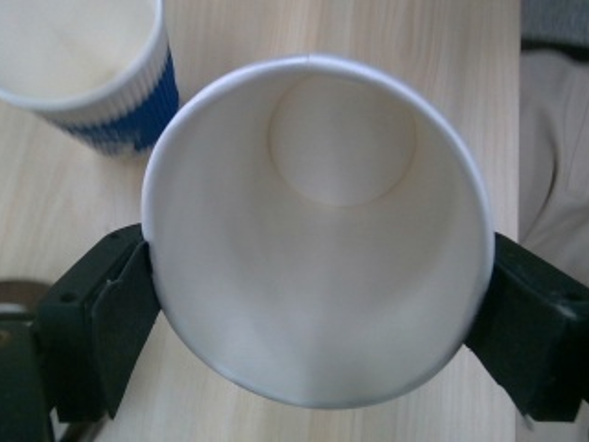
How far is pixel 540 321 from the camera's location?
0.235ft

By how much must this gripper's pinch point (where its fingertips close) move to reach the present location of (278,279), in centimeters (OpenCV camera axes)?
(-0.5, 1.0, 0.5)

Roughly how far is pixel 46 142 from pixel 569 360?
0.844 feet

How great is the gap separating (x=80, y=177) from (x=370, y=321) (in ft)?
0.639

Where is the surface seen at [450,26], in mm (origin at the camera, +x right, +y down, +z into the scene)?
(99, -124, 263)

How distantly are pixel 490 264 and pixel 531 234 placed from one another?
31.8 cm

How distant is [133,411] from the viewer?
0.665 ft

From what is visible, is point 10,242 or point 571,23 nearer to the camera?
point 10,242

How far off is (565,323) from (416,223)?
1.97 inches

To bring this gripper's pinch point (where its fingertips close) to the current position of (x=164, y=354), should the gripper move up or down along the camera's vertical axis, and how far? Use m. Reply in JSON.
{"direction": "down", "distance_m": 0.064}

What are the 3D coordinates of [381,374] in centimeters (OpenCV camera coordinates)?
(1.9, 3.4, 9.1)

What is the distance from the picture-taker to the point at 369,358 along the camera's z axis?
0.312 feet

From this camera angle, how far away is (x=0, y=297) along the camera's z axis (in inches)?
7.71

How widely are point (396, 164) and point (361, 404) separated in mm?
77

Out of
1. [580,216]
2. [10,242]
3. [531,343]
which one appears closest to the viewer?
[531,343]

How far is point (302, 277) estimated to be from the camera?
0.123 metres

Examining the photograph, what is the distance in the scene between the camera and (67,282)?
6.8 cm

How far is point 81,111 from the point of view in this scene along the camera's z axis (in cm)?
14.7

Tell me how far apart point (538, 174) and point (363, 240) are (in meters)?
0.275

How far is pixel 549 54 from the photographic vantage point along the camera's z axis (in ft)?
1.227

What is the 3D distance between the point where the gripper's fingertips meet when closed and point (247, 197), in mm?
24

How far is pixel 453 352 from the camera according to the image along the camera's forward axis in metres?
0.086

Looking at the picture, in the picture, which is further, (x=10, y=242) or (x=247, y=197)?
(x=10, y=242)

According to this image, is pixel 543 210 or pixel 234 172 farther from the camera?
pixel 543 210

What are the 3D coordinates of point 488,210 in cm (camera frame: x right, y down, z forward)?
(3.5, -0.2, 7.6)

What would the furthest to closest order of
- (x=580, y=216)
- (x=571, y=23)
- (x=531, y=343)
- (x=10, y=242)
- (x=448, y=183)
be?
1. (x=571, y=23)
2. (x=580, y=216)
3. (x=10, y=242)
4. (x=448, y=183)
5. (x=531, y=343)

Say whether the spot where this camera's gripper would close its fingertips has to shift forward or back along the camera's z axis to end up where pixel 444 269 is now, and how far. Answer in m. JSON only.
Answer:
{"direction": "back", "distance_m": 0.019}
